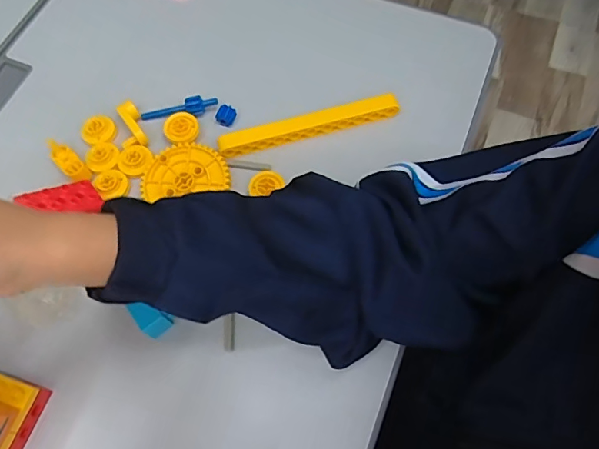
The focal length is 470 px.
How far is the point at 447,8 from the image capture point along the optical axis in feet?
4.504

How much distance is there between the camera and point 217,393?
361mm

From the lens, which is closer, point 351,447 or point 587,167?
point 587,167

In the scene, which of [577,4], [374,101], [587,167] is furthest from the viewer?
[577,4]

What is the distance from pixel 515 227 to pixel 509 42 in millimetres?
1130

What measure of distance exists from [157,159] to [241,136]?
3.15 inches

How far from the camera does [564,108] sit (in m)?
1.184

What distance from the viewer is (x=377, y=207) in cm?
31.6

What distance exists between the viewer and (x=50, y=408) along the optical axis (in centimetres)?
36.4

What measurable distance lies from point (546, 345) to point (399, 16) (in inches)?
15.45

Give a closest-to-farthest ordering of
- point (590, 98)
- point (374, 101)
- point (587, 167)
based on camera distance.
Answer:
point (587, 167)
point (374, 101)
point (590, 98)

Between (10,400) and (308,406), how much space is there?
21.7 centimetres

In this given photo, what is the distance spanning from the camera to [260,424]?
0.356 meters

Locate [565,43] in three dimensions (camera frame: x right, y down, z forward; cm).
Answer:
(69.5, -47.3, 122.8)

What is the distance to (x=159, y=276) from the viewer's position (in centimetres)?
24.2

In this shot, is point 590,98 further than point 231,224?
Yes

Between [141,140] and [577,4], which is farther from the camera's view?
[577,4]

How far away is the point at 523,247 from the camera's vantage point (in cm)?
26.9

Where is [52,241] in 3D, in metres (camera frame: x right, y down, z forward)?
(-0.110, 0.007, 0.209)

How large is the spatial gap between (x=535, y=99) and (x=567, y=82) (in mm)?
80

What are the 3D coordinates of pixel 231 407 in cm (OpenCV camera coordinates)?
(-5.2, 13.9, 35.8)

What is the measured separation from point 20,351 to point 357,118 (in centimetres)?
35.4

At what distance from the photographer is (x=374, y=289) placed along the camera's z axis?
0.969 ft
